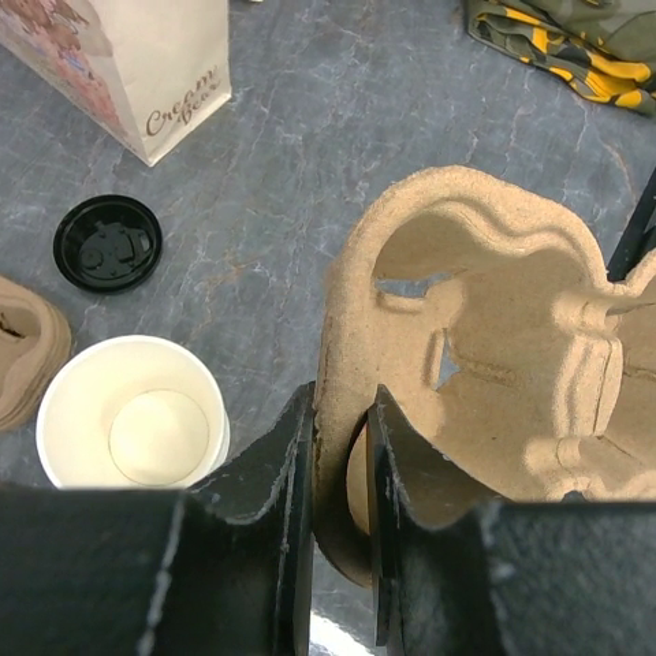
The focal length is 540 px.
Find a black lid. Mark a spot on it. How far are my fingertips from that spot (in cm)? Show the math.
Where the fingertips would meet: pixel (343, 397), depth ≈ 14.9 cm
Black lid: pixel (110, 238), depth ≈ 47.3 cm
Forward = object depth - fingertip depth = 47.3 - 14.9 = 32.4 cm
Right of the fingertips ≈ -21.1 cm
Down from the fingertips ≈ -10.0 cm
Distance = √(forward² + right² + down²) = √(32.4² + (-21.1)² + (-10.0)²) = 39.9 cm
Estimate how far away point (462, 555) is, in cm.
3.8
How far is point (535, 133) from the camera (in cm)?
56.9
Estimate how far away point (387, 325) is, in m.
0.173
